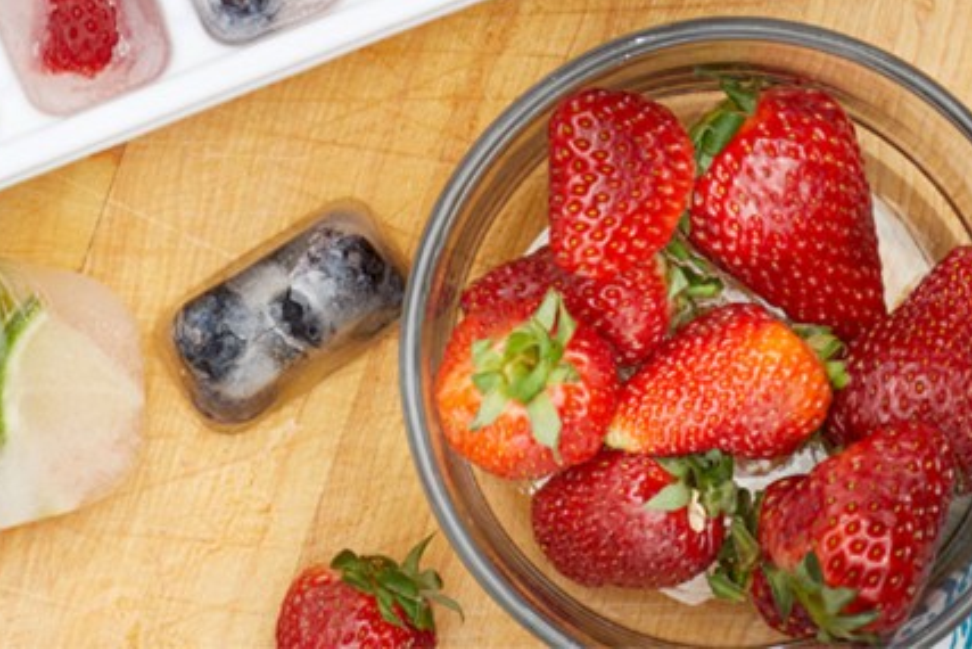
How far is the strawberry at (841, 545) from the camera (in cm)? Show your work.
Endpoints: (868, 434), (868, 641)
Physical size ≈ 3.5 cm
Size in pixels = 641 − 434 = 207 px
Focal length ≈ 5350 px
Depth = focal length × physical size / size in pixels = 5350 × 3.5 / 207 = 90.5 cm
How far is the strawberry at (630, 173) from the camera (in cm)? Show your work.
Endpoints: (606, 89), (606, 281)
Physical size ≈ 3.3 cm
Size in pixels = 281 − 89 = 192 px
Depth = focal length × physical size / size in pixels = 5350 × 3.3 / 192 = 92.0 cm
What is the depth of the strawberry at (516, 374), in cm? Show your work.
Endpoints: (548, 288), (548, 477)
Physical size ≈ 3.3 cm
Size in pixels = 477 − 288 = 189 px
Depth = focal length × physical size / size in pixels = 5350 × 3.3 / 189 = 93.4 cm
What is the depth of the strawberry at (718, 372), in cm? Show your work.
Endpoints: (622, 390), (832, 389)
Physical size ≈ 3.6 cm
Size in pixels = √((832 − 622)² + (390 − 389)²) = 210 px
Depth = focal length × physical size / size in pixels = 5350 × 3.6 / 210 = 91.7 cm
